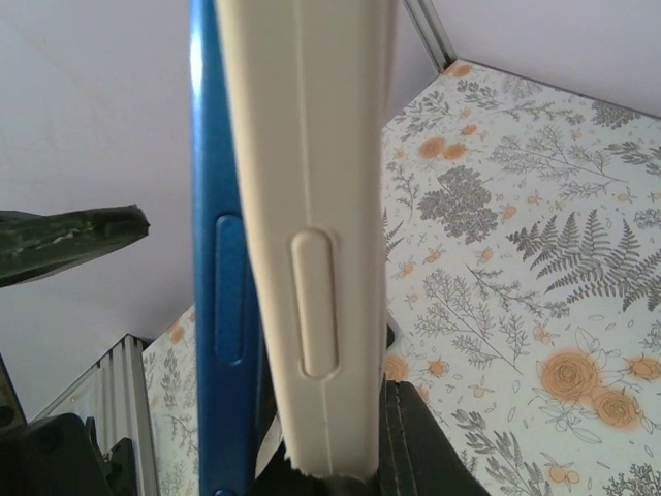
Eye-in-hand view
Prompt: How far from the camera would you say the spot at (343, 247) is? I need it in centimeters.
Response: 4.6 centimeters

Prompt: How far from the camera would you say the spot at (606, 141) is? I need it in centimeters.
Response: 46.2 centimeters

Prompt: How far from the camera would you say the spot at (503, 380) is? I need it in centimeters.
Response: 38.8 centimeters

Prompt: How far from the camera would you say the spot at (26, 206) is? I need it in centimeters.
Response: 62.7 centimeters

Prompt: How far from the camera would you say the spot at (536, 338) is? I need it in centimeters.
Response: 39.2 centimeters

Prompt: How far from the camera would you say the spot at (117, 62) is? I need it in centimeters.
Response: 58.2 centimeters

